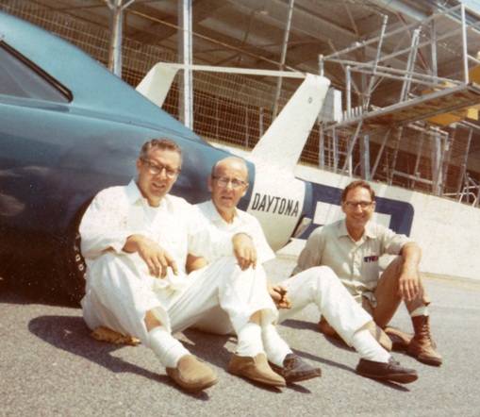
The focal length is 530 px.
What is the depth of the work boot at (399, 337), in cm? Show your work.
Edges: (383, 329), (410, 341)
Physical size ≈ 18.7 cm
Apparent size = √((410 - 383)² + (341 - 329)²) = 30 px
Depth = focal length × physical size / apparent size = 530 × 18.7 / 30 = 330.4 cm
